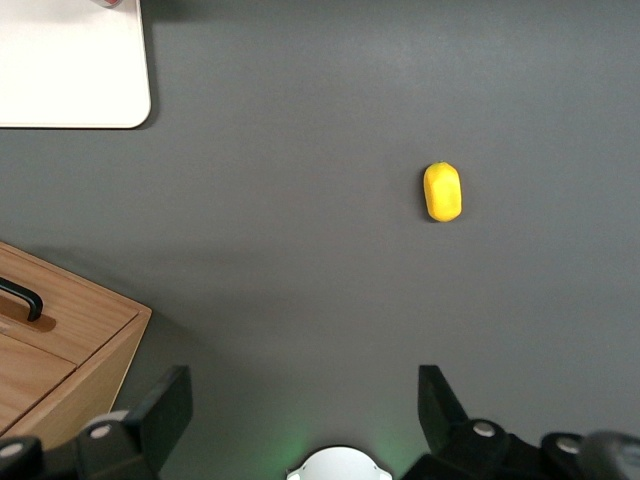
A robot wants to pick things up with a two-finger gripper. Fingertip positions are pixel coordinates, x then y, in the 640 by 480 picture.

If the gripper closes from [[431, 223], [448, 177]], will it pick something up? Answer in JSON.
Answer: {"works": false, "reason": "finger_hits_object"}

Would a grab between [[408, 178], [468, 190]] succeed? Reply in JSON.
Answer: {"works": true}

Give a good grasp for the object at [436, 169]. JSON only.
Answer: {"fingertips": [[410, 204], [468, 185]]}

